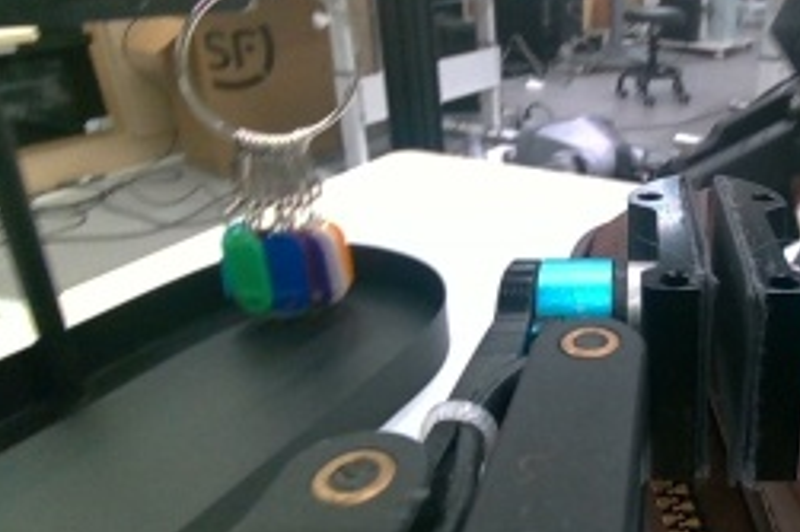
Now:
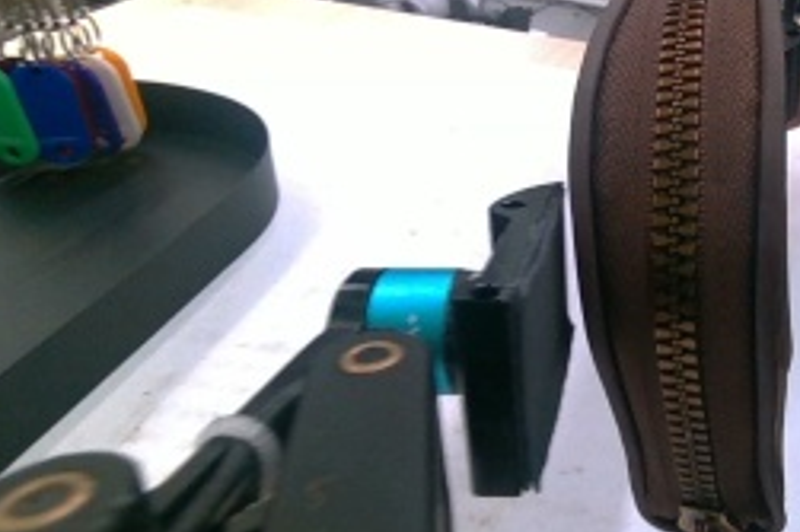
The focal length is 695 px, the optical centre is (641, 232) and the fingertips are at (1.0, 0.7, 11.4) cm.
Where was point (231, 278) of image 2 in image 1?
[403, 419]
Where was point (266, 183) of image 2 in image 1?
[441, 333]
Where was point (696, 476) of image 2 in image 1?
out of view
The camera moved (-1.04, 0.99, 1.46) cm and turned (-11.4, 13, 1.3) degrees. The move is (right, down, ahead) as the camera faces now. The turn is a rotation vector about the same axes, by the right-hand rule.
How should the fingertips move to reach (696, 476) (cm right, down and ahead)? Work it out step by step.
In image 1: out of view, so can't triangulate
Estimated depth ~ 10.1 cm
Right of the camera = (x - centre x) * depth / focal length = (696 - 641) * 10.1 / 695 = 0.8 cm
Down from the camera = (y - centre y) * depth / focal length = (476 - 232) * 10.1 / 695 = 3.5 cm
Offset = (right, down, depth) - fingertips = (0.8, 3.5, 10.1) - (1.0, 0.7, 11.4) = (-0.2, 2.8, -1.3) cm
Would the fingertips close on that exact spot? no
